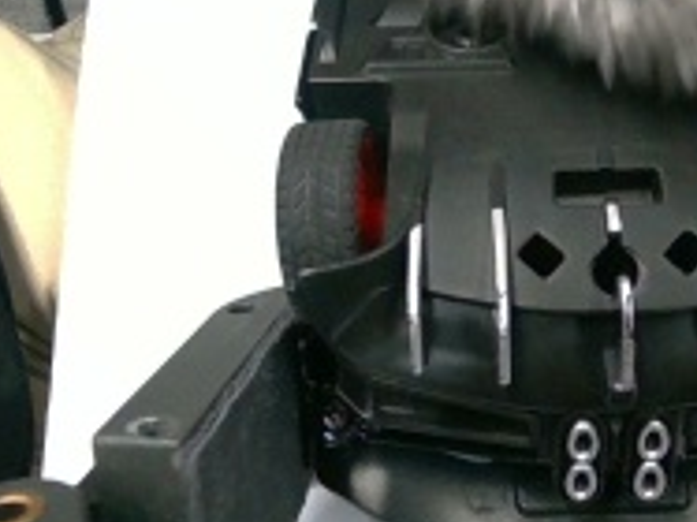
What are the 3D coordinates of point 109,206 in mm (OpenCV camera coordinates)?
(-38, -9, 143)

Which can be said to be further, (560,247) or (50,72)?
(50,72)

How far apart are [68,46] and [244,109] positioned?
7.29 inches

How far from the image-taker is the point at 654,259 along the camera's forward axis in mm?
70

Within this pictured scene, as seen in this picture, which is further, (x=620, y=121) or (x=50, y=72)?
(x=50, y=72)

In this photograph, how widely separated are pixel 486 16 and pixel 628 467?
0.047 meters

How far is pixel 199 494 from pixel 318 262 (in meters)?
0.023

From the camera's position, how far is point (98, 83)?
15.6 cm

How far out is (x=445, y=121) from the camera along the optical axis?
3.17 inches

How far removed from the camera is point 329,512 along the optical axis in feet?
0.366

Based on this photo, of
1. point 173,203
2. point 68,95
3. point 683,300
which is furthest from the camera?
point 68,95

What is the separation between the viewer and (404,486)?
82mm

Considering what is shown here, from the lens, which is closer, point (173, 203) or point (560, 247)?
point (560, 247)

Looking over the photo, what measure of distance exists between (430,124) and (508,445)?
32mm

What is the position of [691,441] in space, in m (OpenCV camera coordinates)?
(0.033, 0.017, 0.073)

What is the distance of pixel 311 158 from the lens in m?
0.079

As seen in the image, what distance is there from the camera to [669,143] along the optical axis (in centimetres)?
7.5

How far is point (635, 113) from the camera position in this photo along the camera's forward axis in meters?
0.077

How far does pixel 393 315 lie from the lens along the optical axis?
0.249ft

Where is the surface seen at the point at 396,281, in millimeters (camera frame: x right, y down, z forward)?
(5, 2, 75)

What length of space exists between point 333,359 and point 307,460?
1.2 centimetres

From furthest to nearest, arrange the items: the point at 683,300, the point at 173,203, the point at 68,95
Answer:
the point at 68,95 → the point at 173,203 → the point at 683,300
